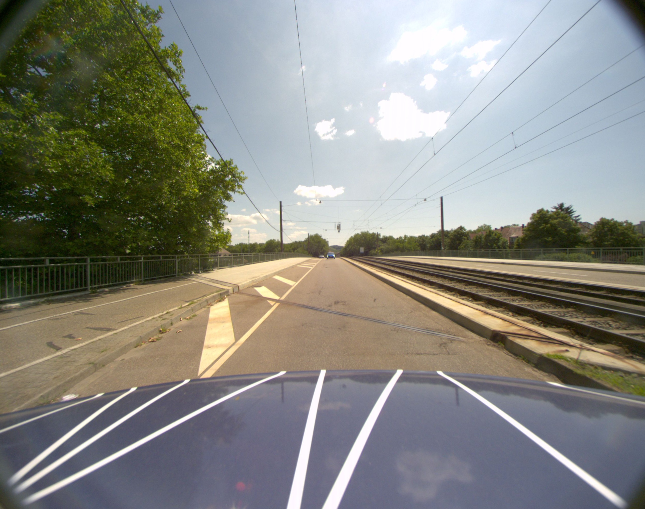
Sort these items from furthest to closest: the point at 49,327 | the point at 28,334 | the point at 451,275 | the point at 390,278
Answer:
the point at 451,275
the point at 390,278
the point at 49,327
the point at 28,334

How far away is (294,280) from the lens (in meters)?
13.4

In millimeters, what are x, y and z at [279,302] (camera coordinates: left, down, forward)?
(1526, 1571, 7784)

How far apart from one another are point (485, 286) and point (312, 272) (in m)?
12.3

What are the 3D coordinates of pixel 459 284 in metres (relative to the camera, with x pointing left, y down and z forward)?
(-5.38, 1.10, 8.99)

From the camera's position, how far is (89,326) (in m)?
4.88

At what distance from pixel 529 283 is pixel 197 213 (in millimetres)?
16018

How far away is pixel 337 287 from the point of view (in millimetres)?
9640

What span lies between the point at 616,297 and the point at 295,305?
30.1ft

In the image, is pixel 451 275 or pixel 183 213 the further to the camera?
pixel 183 213

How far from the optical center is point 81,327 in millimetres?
4783

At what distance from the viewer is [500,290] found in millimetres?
7373

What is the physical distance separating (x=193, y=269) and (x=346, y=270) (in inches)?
455

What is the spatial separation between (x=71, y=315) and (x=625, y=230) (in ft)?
294

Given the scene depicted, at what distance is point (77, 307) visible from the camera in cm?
648

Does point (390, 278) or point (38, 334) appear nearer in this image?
point (38, 334)

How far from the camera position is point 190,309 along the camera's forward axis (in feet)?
20.7

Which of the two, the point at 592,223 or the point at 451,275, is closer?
the point at 451,275

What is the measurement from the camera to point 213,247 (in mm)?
14871

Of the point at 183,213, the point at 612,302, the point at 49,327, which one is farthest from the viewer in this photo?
the point at 183,213

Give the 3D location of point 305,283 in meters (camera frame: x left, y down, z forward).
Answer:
(0.97, 1.42, 12.15)

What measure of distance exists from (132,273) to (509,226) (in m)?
99.1

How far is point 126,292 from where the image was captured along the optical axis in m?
8.77
